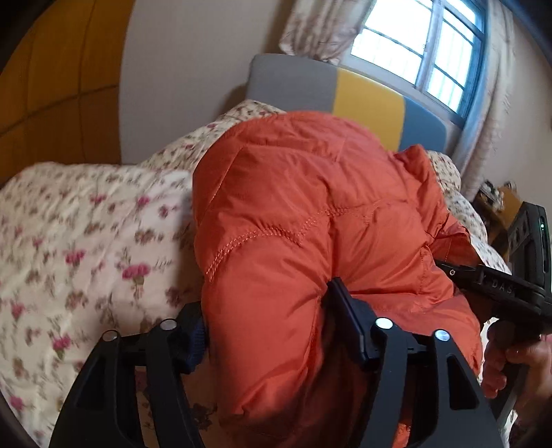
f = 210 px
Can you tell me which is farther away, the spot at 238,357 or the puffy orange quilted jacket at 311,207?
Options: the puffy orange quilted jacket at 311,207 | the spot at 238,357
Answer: the puffy orange quilted jacket at 311,207
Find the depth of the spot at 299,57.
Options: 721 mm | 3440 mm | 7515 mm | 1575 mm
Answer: 721 mm
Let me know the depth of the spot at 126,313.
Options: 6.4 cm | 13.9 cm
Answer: 13.9 cm
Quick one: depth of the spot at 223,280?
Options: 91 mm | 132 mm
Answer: 91 mm
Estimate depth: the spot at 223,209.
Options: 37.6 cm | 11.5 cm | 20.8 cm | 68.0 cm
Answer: 11.5 cm
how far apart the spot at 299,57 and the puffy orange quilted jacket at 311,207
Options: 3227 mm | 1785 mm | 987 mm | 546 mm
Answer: 987 mm
